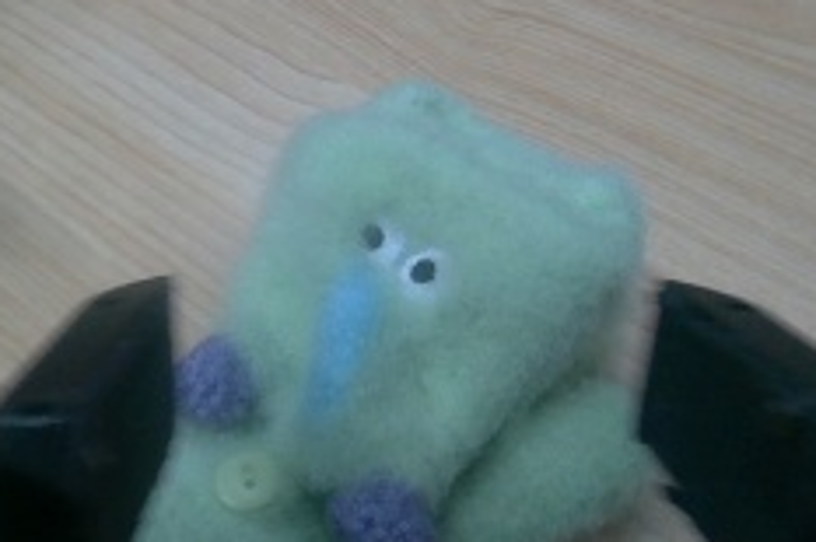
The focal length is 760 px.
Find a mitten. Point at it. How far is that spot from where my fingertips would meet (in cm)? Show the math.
Where the fingertips would meet: pixel (395, 344), depth ≈ 11.2 cm
Mitten: pixel (418, 316), depth ≈ 12.4 cm
Forward = object depth − fingertip depth = 12.4 − 11.2 = 1.2 cm
Right of the fingertips ≈ 0.5 cm
Down from the fingertips ≈ -0.4 cm
Distance = √(forward² + right² + down²) = √(1.2² + 0.5² + (-0.4)²) = 1.4 cm
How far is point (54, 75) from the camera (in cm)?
22.6
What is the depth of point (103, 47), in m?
0.229
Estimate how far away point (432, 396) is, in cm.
12.2
